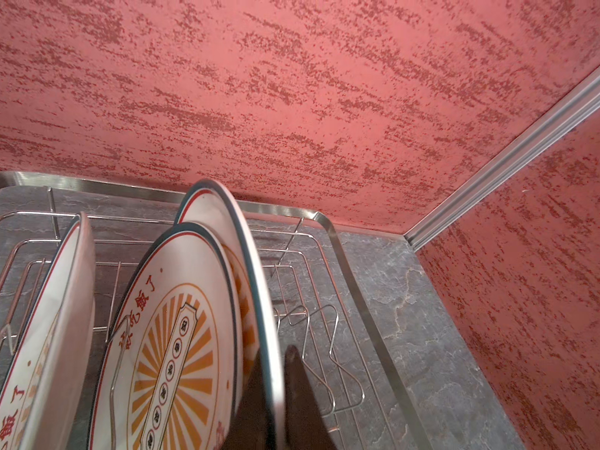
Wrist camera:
The z-distance from the camera to pixel column 303, row 345 is 32.1 cm.
The distance between the lens and pixel column 462, row 18 is 29.4 cm.
From the viewpoint of this photo, pixel column 299, row 418 is 6.2 cm away.
Between pixel column 206, row 186 and pixel column 252, row 391, the distance is 9.5 cm.
